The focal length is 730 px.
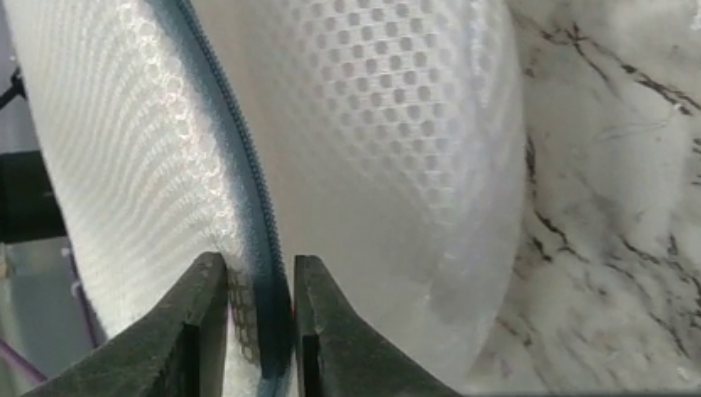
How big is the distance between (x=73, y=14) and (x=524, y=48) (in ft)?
0.337

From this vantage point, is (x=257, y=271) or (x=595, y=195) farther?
(x=595, y=195)

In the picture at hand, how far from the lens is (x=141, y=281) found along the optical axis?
182mm

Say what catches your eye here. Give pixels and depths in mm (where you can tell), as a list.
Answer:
- zip band (255, 190)
- bag (315, 19): 145 mm

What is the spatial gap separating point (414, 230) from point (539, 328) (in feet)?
0.163

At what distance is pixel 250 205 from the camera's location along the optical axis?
0.138 metres

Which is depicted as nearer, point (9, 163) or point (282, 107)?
point (282, 107)

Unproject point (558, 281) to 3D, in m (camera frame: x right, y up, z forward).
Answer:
(0.047, -0.019, 0.173)

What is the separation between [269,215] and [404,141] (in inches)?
1.20

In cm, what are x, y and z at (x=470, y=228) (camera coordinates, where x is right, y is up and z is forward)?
(2.4, -0.6, 14.9)

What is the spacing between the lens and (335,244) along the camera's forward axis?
6.15 inches

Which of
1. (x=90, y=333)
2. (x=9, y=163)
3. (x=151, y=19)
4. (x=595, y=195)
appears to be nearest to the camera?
(x=151, y=19)

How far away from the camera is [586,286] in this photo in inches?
6.57

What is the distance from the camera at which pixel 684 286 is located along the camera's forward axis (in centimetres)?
14.7

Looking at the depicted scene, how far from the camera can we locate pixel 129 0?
5.47 inches

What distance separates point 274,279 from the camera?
0.140 meters

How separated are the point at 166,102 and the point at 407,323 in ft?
0.230

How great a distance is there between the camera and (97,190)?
18.7 centimetres
